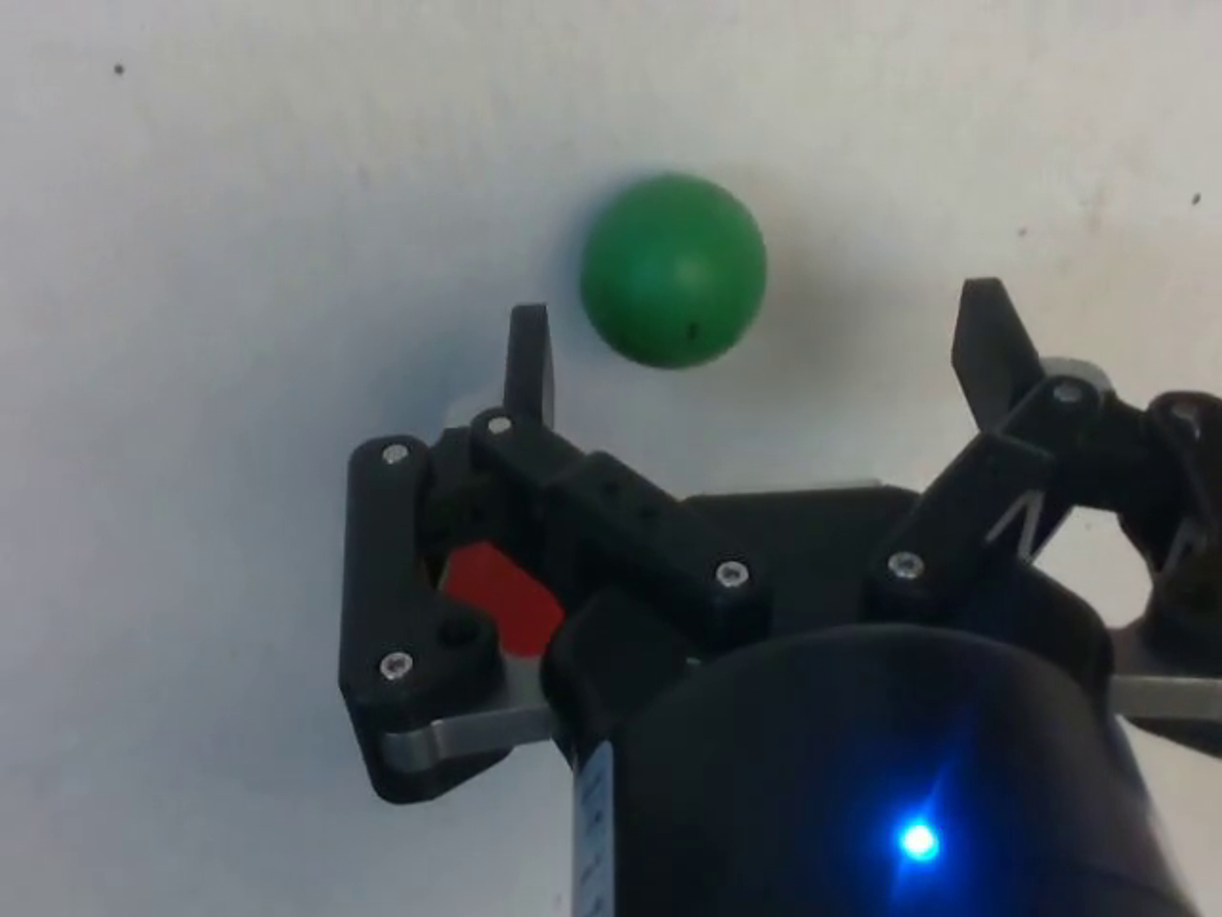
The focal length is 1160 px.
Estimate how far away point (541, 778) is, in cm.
42.5
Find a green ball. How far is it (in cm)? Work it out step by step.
Position in the image: (673, 268)
Endpoints: (673, 172), (673, 367)
Span in pixels = 367 − 172 = 195 px
Physical span ≈ 4.5 cm
Distance = focal length × physical span / span in pixels = 1160 × 4.5 / 195 = 26.8 cm
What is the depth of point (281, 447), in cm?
32.9
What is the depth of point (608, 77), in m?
0.264
